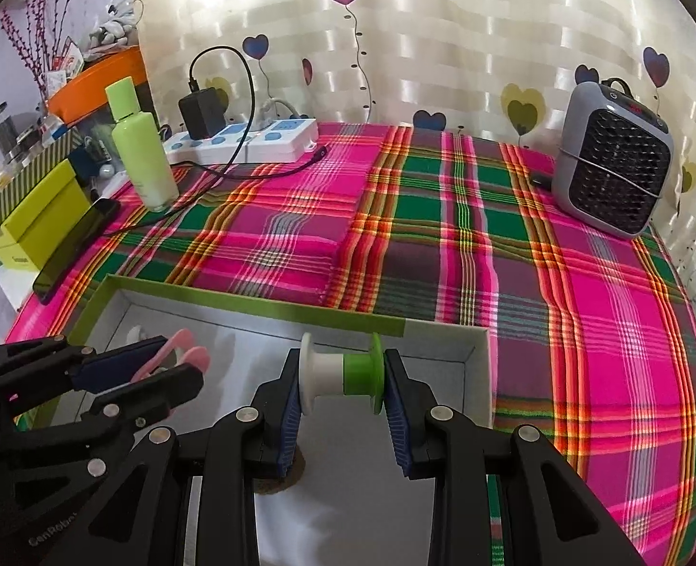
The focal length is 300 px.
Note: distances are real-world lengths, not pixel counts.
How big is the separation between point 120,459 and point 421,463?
9.5 cm

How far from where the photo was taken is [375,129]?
0.341 metres

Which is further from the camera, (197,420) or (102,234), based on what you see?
(102,234)

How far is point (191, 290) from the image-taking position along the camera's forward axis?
0.474ft

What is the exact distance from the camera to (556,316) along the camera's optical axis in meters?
0.154

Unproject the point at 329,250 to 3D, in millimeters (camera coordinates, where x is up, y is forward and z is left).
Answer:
(22, 202, 13)

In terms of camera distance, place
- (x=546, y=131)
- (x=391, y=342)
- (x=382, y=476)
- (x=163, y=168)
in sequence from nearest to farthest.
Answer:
(x=382, y=476) → (x=391, y=342) → (x=163, y=168) → (x=546, y=131)

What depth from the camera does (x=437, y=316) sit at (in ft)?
0.543

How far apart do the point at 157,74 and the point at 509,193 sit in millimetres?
558

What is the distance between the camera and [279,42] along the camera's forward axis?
32.5 cm

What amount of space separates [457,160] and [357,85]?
0.607ft

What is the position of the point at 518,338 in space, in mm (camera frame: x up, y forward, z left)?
(-32, 150, -100)

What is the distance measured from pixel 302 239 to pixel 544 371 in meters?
0.181

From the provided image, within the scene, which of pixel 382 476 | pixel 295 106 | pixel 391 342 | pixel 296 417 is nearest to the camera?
pixel 296 417

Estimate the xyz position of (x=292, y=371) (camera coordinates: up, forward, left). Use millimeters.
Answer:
(-31, 99, 20)

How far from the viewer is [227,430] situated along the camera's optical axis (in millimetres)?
69

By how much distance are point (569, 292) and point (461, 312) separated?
9.1 centimetres

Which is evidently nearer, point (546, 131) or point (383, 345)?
point (383, 345)

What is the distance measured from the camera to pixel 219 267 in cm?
20.3

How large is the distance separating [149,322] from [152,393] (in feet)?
0.330

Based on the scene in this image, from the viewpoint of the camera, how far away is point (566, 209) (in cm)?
21.4

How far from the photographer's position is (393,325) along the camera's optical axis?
0.129m

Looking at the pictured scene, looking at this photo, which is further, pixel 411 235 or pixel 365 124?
pixel 365 124
